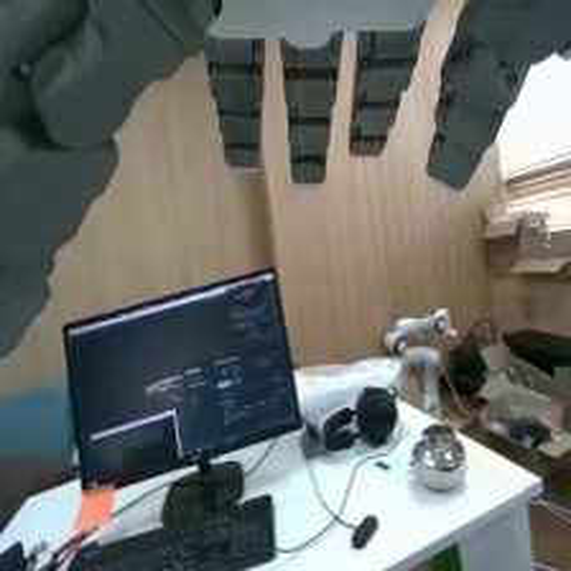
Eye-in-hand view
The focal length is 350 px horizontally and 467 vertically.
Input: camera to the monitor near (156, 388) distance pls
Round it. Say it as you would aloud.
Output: Eighty-six centimetres
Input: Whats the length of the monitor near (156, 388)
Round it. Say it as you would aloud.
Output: Fifty-four centimetres
